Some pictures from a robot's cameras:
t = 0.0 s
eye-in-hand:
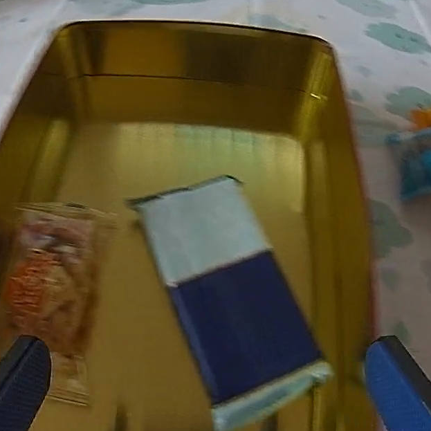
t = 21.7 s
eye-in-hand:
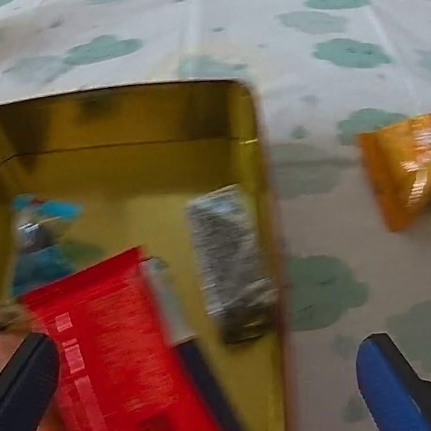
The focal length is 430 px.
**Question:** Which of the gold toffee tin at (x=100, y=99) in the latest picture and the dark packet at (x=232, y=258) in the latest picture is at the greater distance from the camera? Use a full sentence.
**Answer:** Of the gold toffee tin at (x=100, y=99) in the latest picture and the dark packet at (x=232, y=258) in the latest picture, the one farther from the camera is the gold toffee tin.

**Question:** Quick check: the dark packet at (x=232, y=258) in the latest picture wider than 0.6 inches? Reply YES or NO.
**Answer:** YES.

